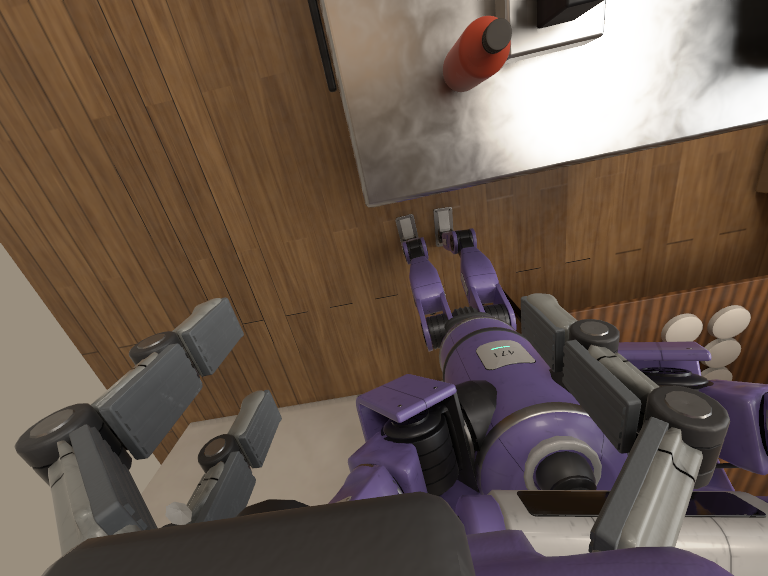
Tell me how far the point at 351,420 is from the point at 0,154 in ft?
7.530

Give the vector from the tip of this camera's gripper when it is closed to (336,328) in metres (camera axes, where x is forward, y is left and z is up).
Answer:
(1.830, 0.298, -0.229)

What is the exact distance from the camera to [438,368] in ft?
6.943

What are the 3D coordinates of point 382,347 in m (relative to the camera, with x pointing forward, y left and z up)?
(2.043, 0.010, -0.384)

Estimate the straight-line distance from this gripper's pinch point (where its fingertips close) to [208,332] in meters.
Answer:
0.075

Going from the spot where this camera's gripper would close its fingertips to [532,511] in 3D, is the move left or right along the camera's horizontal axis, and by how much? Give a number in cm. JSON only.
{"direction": "right", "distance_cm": 13.5}

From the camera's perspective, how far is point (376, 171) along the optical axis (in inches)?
28.85

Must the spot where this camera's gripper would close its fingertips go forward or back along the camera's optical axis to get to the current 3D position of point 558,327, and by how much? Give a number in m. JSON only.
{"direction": "back", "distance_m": 0.035}

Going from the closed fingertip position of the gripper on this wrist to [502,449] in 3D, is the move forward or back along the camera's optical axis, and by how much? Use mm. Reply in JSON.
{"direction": "forward", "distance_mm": 285}

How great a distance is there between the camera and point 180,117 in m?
1.500

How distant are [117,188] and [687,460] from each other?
2.192 meters

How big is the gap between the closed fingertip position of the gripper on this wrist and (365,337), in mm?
1885

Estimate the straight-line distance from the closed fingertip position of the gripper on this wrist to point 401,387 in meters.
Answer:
0.390

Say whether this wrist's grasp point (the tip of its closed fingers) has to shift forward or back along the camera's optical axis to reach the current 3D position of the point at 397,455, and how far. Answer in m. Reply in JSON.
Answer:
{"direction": "forward", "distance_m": 0.260}

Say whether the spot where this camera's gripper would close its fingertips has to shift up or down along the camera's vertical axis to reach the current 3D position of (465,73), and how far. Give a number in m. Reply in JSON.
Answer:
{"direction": "up", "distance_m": 0.389}

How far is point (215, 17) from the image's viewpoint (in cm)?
134.9

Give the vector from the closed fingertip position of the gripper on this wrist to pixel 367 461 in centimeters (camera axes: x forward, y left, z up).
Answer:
(26.5, 2.2, -20.4)

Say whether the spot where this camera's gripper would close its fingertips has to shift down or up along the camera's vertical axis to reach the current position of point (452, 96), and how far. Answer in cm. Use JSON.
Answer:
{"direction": "up", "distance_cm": 43.2}

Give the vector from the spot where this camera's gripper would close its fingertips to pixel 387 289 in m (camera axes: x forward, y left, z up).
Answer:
(1.724, -0.020, 0.016)

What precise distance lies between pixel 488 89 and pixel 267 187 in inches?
50.08
